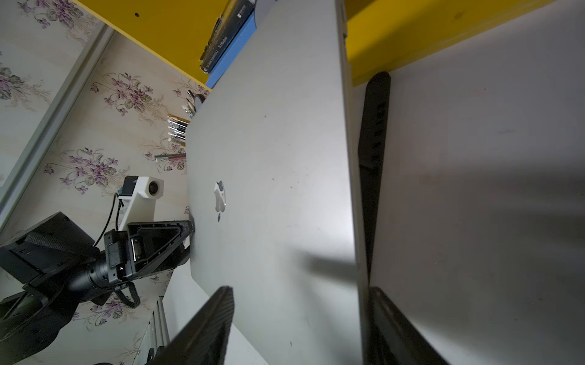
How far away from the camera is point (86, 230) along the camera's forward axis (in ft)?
1.865

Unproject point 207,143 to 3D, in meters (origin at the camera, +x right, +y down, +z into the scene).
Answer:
(-0.097, -0.040, 0.231)

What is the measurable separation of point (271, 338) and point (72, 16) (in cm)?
87.9

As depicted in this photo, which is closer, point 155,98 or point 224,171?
point 224,171

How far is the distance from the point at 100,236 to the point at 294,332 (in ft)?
2.395

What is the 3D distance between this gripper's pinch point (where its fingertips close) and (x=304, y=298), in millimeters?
13

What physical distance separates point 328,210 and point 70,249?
14.42 inches

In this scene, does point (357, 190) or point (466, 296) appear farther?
point (466, 296)

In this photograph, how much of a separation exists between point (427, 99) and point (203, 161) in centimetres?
24.0

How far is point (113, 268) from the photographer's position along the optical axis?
251mm

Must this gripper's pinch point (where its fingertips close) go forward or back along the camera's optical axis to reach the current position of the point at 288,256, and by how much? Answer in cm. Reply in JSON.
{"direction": "forward", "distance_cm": 2.0}

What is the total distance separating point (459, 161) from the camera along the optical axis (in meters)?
0.152

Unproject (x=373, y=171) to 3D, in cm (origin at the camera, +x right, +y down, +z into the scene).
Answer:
(7.7, -0.9, 19.8)

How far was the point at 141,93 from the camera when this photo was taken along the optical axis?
632mm

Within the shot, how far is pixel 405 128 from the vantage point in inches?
7.66

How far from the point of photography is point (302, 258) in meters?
0.107

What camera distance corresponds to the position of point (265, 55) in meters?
0.131

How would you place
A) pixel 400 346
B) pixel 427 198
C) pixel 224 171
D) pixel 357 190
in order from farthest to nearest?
1. pixel 224 171
2. pixel 427 198
3. pixel 357 190
4. pixel 400 346

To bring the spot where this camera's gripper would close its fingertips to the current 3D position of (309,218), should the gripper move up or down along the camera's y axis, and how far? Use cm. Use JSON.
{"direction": "up", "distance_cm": 3.3}

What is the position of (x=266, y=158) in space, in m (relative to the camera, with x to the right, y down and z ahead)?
(-0.018, -0.014, 0.131)

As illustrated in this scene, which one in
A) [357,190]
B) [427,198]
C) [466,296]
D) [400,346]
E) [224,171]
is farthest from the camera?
[224,171]

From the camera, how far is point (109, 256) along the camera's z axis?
254 mm

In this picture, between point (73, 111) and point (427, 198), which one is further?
point (73, 111)

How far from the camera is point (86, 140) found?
56.4 cm

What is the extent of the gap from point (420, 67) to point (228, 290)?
0.809 ft

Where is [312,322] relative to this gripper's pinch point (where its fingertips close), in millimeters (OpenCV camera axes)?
(9, 15, 7)

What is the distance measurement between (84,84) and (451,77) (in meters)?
0.801
